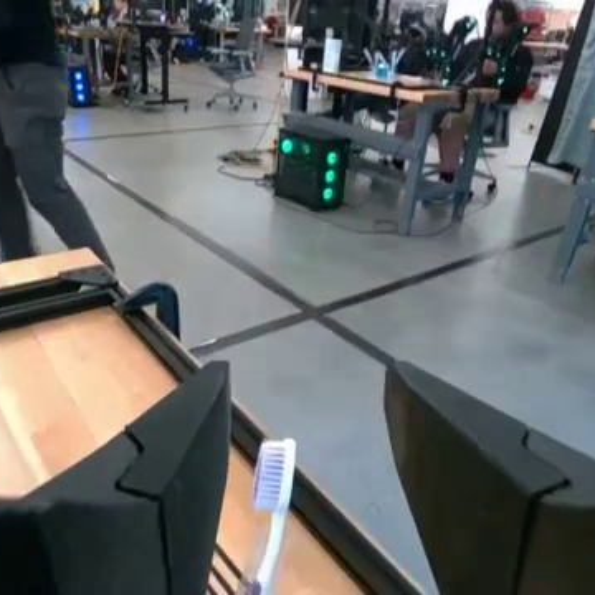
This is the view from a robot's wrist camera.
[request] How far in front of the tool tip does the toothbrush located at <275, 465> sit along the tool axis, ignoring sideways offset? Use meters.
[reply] 0.098 m
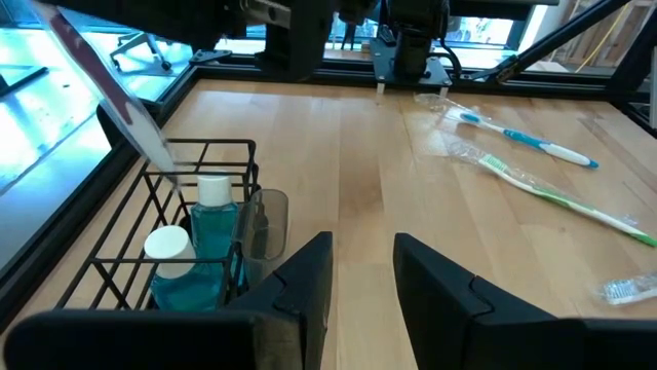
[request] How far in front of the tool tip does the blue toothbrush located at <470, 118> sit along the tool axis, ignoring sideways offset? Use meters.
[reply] 0.400 m
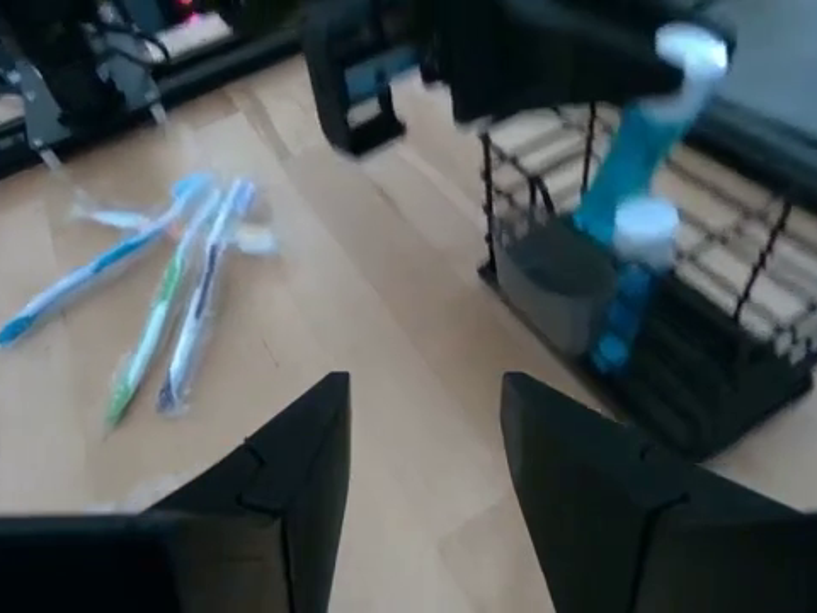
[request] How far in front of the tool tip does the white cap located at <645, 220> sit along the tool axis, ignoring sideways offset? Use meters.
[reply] 0.109 m
